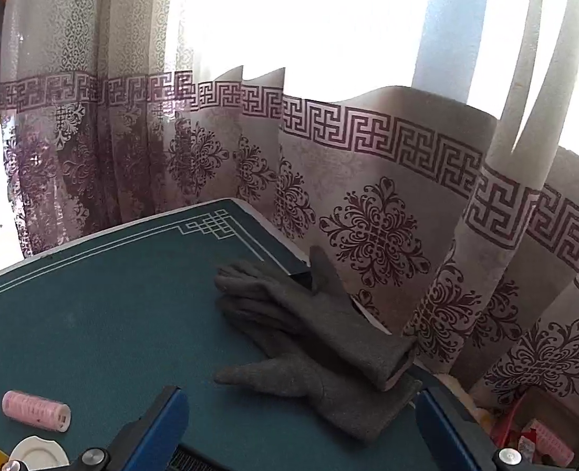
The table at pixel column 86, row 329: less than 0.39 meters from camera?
Yes.
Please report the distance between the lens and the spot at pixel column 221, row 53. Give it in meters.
0.471 meters.
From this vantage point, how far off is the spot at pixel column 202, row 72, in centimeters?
Looks like 47.0 centimeters.
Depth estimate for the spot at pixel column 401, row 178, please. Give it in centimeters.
I'd say 33.1 centimeters.
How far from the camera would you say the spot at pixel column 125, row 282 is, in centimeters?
35.7 centimeters.
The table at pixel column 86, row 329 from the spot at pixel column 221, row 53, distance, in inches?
Estimated: 17.8 inches.
